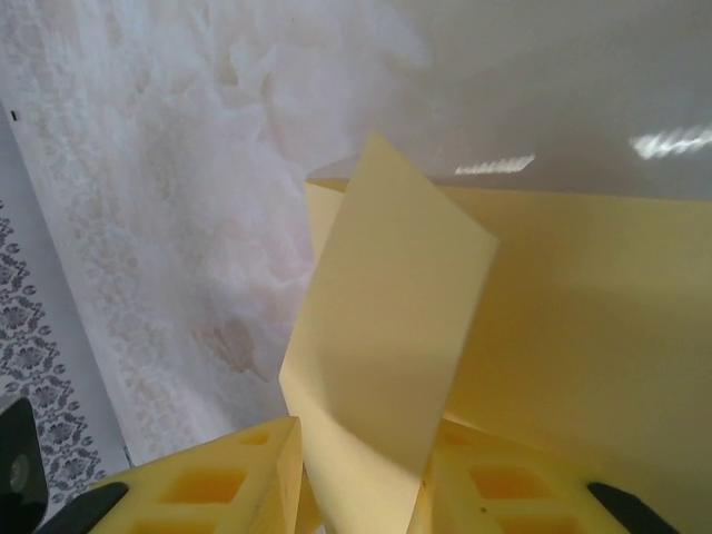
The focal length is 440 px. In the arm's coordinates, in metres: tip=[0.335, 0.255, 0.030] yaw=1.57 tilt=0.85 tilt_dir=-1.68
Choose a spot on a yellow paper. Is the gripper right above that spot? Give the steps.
Yellow paper: pixel (382, 328)
Spot straight below the gripper: (359, 437)
Gap right in the image ≈ 0.005 m
Gap up in the image ≈ 0.028 m
Image right, in the arm's axes = (cos(yaw), sin(yaw)) = (cos(1.57), sin(1.57)) = (0.001, 1.000)
Image up, in the arm's axes = (-sin(yaw), cos(yaw)) = (-1.000, 0.001)
Move = gap right × image right + gap up × image up = 0.005 × (0.001, 1.000) + 0.028 × (-1.000, 0.001) = (-0.028, 0.005) m
Target = tip + move = (0.335, 0.255) + (-0.028, 0.005) = (0.307, 0.260) m
Distance to move = √((-0.028)² + 0.005²) = 0.028 m
Lined up (within 0.02 m)? 0.028 ≥ 0.02, so no
